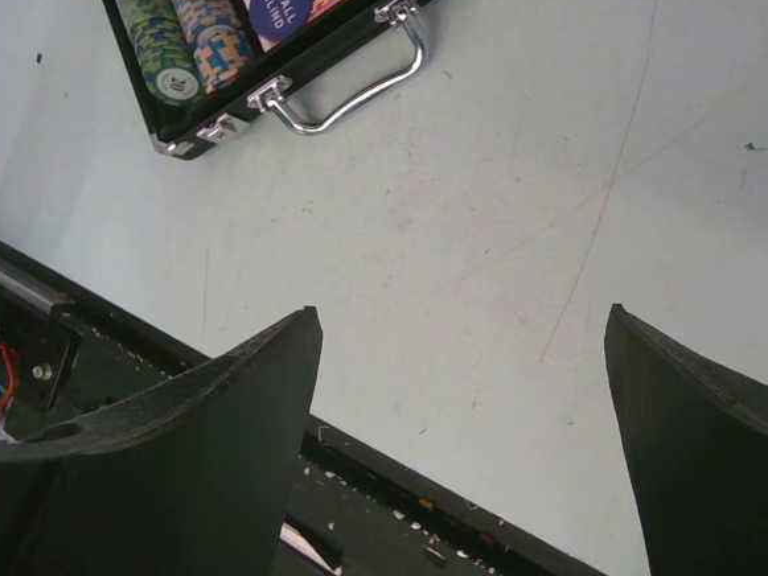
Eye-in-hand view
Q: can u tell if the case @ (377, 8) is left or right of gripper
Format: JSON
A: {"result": "left"}
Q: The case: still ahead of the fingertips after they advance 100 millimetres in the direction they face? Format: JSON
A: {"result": true}
